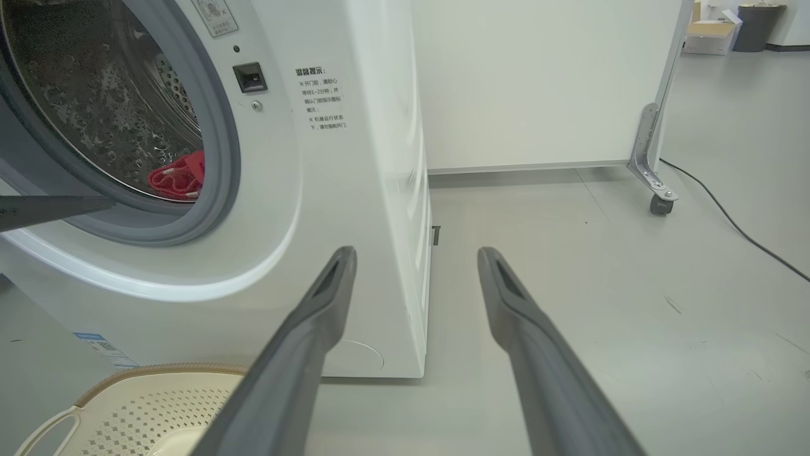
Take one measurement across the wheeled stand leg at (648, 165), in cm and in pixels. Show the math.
Actual size ≈ 24.2 cm
Opposite edges: (640, 122), (659, 214)
Apparent size = sqrt((659 - 640)^2 + (214 - 122)^2) = 94 px
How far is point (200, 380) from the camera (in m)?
0.418
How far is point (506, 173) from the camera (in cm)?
103.2
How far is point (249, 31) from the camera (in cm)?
22.0
